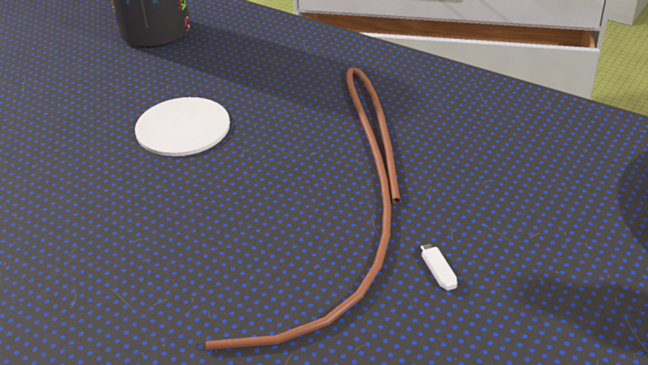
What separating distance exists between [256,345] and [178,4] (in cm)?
43.4

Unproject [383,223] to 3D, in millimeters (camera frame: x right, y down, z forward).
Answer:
(47, 32, 648)

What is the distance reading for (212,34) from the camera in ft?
2.939

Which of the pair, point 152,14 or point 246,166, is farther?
point 152,14

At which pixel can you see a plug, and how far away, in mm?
[439, 267], 607 mm

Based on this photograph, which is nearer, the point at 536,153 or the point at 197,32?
the point at 536,153

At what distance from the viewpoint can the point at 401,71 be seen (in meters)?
0.826

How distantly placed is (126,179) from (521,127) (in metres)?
0.353

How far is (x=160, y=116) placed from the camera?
0.772m

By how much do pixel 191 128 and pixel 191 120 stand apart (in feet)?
0.041

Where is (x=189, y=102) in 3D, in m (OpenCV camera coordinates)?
(-0.129, -0.076, 0.789)

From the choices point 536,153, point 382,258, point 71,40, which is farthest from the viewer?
point 71,40

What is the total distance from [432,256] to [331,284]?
7.9cm

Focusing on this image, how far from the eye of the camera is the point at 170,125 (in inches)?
29.96

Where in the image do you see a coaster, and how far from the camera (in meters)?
(182, 127), 0.759 meters

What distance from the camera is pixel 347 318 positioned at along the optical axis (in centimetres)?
58.2

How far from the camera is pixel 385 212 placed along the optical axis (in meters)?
0.656

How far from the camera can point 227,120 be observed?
76.4cm

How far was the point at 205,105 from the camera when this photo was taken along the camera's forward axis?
2.574 ft
